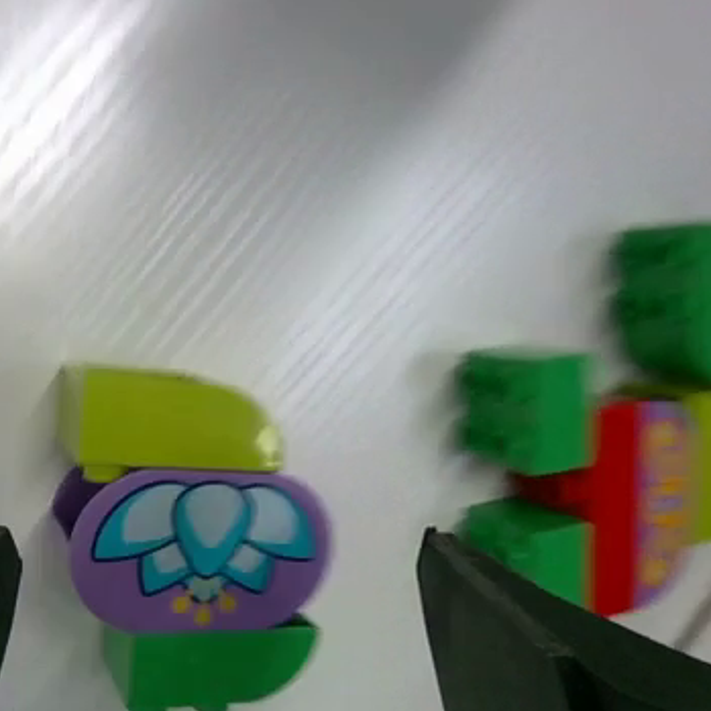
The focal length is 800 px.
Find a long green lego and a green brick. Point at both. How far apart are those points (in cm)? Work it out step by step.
Long green lego: pixel (683, 276), depth: about 22.6 cm
Green brick: pixel (524, 398), depth: about 21.0 cm
Gap across the image: about 6.2 cm
Depth gap = 22.6 - 21.0 = 1.6 cm
Total distance = sqrt(gap across the image^2 + depth gap^2) = sqrt(6.2^2 + 1.6^2) = 6.4 cm
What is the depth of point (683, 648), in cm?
28.9
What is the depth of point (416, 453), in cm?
23.3
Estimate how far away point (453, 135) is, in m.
0.217
